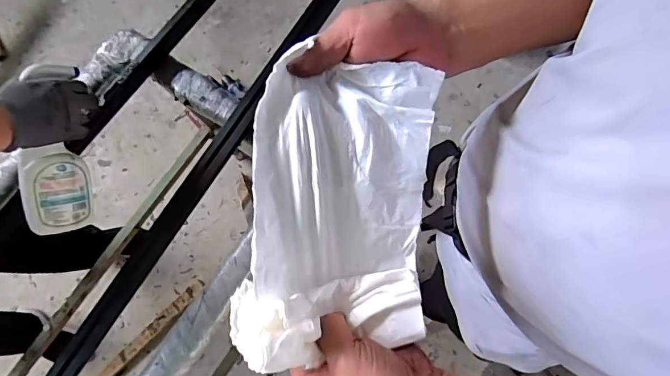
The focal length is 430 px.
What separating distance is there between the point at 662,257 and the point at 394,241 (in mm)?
186

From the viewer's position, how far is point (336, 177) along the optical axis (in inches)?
13.62

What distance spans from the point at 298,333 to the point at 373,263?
0.337ft

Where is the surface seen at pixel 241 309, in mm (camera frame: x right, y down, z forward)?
(-68, 89, 314)

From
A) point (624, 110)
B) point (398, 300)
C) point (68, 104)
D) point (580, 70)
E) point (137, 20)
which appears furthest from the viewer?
point (137, 20)

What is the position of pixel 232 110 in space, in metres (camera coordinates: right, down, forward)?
(-0.190, -0.145, 0.795)

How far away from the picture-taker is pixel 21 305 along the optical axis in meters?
1.56

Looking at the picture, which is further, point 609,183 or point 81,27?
point 81,27

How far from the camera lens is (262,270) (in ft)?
1.04

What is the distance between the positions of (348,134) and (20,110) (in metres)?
0.52

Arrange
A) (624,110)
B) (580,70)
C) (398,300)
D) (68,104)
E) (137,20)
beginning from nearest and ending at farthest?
(624,110) < (580,70) < (398,300) < (68,104) < (137,20)

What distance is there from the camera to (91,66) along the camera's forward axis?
0.84m

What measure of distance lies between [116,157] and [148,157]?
0.12 meters

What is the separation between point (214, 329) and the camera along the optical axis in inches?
28.62

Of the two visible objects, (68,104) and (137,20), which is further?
(137,20)

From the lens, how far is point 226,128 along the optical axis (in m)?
0.79

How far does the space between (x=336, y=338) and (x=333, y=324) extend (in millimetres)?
12

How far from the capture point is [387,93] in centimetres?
35.1

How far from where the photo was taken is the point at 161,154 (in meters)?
1.68

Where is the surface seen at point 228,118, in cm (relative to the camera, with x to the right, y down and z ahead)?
(-19.7, -12.9, 79.5)

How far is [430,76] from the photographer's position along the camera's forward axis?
34.3 cm

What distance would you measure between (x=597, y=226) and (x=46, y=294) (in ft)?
5.94

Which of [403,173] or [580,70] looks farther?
[403,173]
